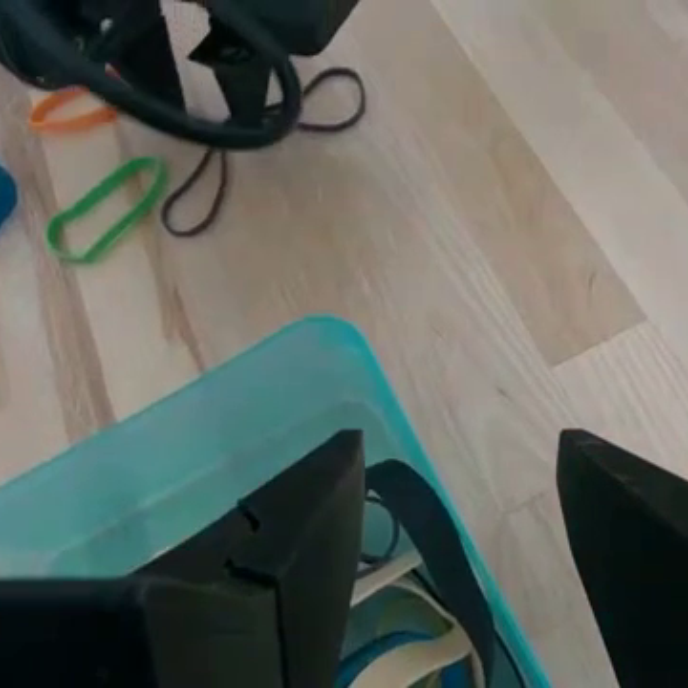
Find the gripper displacement, left-right and up-down in the camera view, that aligns it with the mint-green bin at (169, 459). I need it in mm. No need to be exact. Answer: left: 112 and down: 86
Determine if the end effector, advanced 100mm along its pointing direction, would still be short of the mint-green bin at (169, 459). Write 1 for yes and 0 for no. Answer: 1
